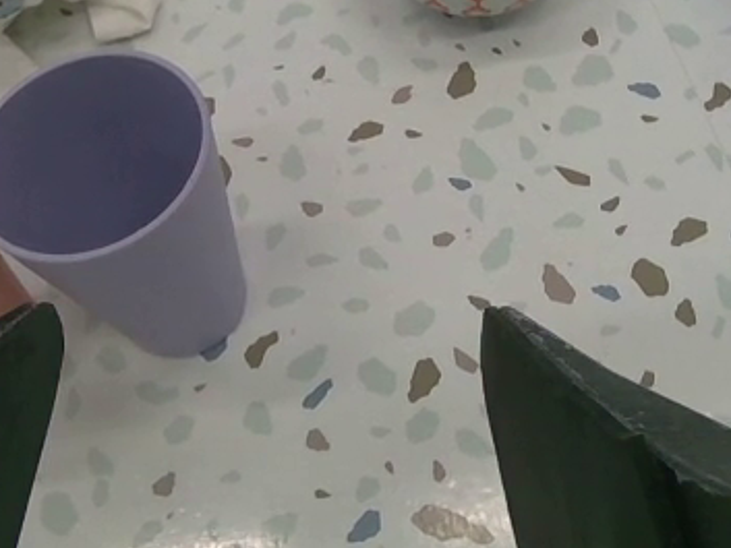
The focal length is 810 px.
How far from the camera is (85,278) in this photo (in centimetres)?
26.1

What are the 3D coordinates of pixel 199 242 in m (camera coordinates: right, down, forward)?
(-0.059, -0.011, 0.282)

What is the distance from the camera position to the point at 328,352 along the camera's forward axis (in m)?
0.363

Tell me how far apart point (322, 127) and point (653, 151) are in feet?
0.537

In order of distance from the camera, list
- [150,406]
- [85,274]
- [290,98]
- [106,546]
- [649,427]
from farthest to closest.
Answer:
[290,98]
[150,406]
[106,546]
[85,274]
[649,427]

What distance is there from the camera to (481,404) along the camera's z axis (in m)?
0.348

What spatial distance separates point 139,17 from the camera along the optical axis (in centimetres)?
44.7

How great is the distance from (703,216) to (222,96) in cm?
24.8

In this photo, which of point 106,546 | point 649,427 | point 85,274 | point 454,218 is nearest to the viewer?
point 649,427

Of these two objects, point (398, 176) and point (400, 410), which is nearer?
point (400, 410)

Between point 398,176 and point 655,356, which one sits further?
point 398,176

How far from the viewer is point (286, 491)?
1.112 feet

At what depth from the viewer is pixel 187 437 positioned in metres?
0.351

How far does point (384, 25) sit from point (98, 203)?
0.197 m

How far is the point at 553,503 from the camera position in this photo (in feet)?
0.363

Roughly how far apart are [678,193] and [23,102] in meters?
0.290

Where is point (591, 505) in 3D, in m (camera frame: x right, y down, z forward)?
(0.026, 0.026, 0.098)

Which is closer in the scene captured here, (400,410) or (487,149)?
(400,410)

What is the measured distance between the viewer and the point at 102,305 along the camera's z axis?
0.955 feet

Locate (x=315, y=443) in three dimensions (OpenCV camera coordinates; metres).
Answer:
(-0.021, 0.070, 0.346)

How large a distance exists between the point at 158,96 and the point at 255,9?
0.186 meters

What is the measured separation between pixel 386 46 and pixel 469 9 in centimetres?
5.5

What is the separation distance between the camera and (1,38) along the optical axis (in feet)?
1.430
